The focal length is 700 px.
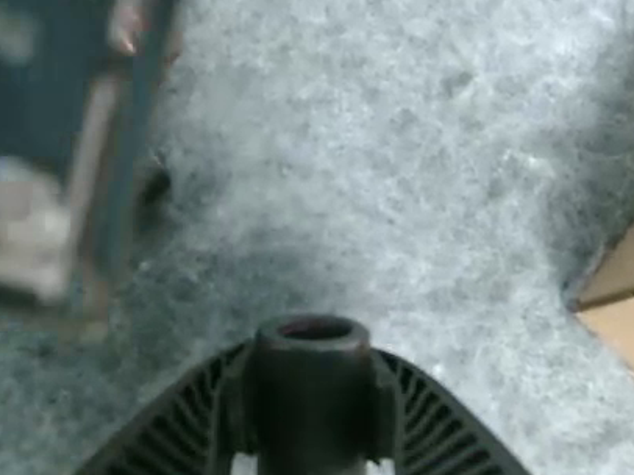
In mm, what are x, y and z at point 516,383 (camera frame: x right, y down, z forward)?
(43, 31, 149)

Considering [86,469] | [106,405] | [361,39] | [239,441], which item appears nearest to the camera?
[86,469]

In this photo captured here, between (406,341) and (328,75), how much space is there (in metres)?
0.062

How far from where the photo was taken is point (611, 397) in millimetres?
152

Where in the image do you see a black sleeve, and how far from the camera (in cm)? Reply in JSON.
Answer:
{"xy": [308, 458], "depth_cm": 11.0}

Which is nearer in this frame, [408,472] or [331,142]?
[408,472]

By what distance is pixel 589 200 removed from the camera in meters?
0.164

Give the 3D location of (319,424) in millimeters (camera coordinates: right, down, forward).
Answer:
(0, 29, 110)

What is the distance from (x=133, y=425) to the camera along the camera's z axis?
0.325 feet

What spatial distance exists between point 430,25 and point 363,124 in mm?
32

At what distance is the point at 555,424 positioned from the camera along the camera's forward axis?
0.148 metres

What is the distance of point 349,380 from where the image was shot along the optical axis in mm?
110

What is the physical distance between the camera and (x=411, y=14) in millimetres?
168

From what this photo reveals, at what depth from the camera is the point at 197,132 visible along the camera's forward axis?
151 mm

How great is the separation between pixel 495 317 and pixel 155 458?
3.33 inches

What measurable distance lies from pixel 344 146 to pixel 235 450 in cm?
7.3

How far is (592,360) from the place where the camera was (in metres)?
0.153

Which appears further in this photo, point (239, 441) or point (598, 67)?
point (598, 67)
